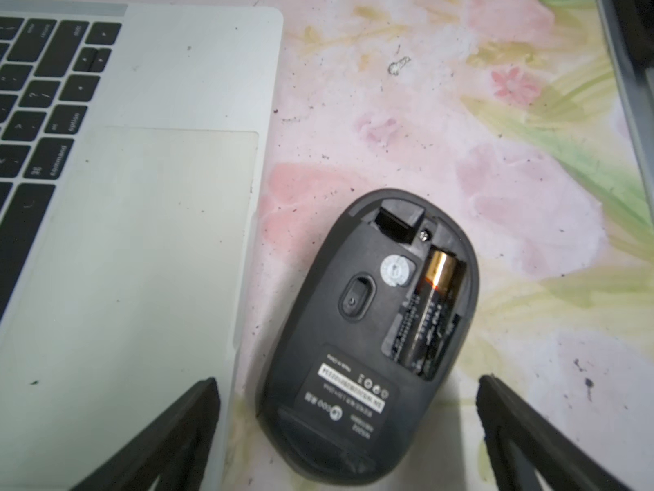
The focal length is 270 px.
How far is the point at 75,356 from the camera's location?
4.43 inches

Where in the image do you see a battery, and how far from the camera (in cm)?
(432, 306), 9.1 cm

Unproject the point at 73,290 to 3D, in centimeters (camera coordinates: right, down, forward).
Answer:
(-10.2, 1.7, 12.0)

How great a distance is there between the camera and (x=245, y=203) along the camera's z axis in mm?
129

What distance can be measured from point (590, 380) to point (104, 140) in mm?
243

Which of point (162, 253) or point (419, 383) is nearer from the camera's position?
point (419, 383)

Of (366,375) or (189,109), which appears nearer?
(366,375)

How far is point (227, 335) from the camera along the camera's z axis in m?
0.112

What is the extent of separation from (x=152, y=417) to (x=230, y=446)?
29mm

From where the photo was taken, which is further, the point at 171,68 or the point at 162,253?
the point at 171,68

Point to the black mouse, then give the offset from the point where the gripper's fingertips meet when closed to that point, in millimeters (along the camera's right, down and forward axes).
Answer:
(364, 318), offset (5, -26, -7)

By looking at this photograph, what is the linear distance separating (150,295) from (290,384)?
0.232 feet

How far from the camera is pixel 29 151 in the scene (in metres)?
0.143

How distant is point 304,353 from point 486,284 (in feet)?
0.286

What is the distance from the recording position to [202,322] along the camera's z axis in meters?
0.114

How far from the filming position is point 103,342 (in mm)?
114

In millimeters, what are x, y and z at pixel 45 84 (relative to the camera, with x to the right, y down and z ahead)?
(-148, -80, 156)

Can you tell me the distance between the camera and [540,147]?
0.463 ft

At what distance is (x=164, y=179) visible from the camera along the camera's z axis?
0.442 feet
